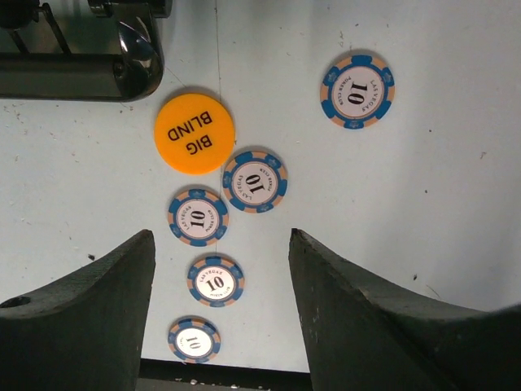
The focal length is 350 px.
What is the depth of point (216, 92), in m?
0.203
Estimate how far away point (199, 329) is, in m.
0.259
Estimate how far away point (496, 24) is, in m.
0.178
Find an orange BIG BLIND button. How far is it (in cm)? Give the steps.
Position in the image: (194, 125)
Edge pixels: (155, 133), (234, 133)
Apparent size = 234 - 155 = 79 px
Real size ≈ 4.8 cm
Depth = focal length × real size / apparent size = 350 × 4.8 / 79 = 21.3 cm
